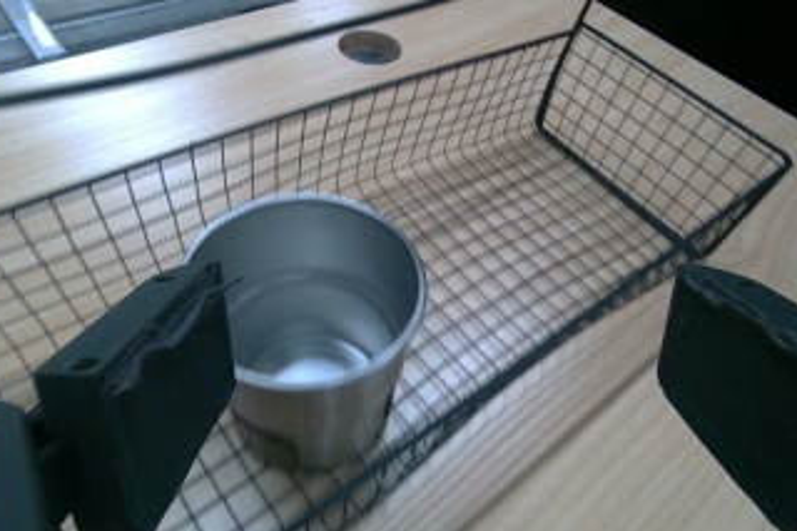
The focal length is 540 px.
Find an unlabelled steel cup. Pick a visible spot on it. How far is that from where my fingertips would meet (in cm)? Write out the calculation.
Where the fingertips would meet: pixel (461, 309), depth ≈ 11.2 cm
Unlabelled steel cup: pixel (315, 325), depth ≈ 24.7 cm
Ahead = object depth − fingertip depth = 24.7 − 11.2 = 13.5 cm
Right of the fingertips ≈ -5.5 cm
Down from the fingertips ≈ 1.0 cm
Straight-line distance = √(ahead² + right² + down²) = √(13.5² + (-5.5)² + 1.0²) = 14.6 cm
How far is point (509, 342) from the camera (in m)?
0.271
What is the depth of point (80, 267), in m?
0.264
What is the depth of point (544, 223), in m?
0.325
